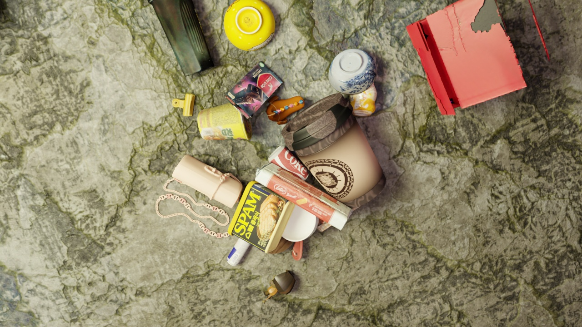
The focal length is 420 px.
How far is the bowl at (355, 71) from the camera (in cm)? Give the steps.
Endpoints: (328, 71), (376, 70)
True span ~ 10.8 cm
Span in pixels = sqrt((376 - 328)**2 + (71 - 70)**2) = 48 px
Depth = focal length * true span / span in pixels = 420 * 10.8 / 48 = 94.5 cm
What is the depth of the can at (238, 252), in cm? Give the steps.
Endpoints: (245, 241), (230, 265)
True span ~ 7.1 cm
Span in pixels = sqrt((245 - 230)**2 + (265 - 241)**2) = 28 px
Depth = focal length * true span / span in pixels = 420 * 7.1 / 28 = 106.5 cm
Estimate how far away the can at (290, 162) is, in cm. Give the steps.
Endpoints: (270, 155), (308, 174)
True span ~ 10.4 cm
Span in pixels = sqrt((308 - 270)**2 + (174 - 155)**2) = 42 px
Depth = focal length * true span / span in pixels = 420 * 10.4 / 42 = 104.0 cm
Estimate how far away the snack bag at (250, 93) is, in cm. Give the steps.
Endpoints: (272, 70), (236, 107)
True span ~ 11.6 cm
Span in pixels = sqrt((272 - 236)**2 + (107 - 70)**2) = 52 px
Depth = focal length * true span / span in pixels = 420 * 11.6 / 52 = 93.7 cm
